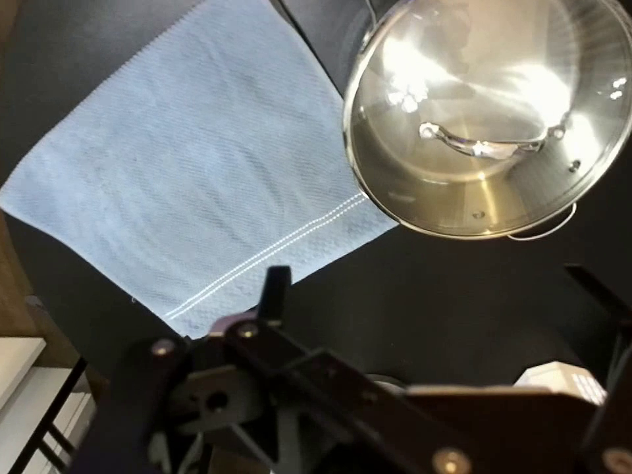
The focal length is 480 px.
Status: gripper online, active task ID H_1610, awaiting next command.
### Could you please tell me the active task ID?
The active task ID is H_1610.

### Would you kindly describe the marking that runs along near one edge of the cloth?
Two parallel white dashed lines

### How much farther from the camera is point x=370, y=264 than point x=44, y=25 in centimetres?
15.4 cm.

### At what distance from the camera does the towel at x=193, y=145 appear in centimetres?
57.2 cm or so.

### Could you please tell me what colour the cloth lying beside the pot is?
The cloth is light blue.

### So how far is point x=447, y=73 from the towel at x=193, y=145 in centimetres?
About 29.6 cm, straight-line.

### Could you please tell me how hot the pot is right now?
I'm sorry, but I can't tell the pot's temperature from a photo.

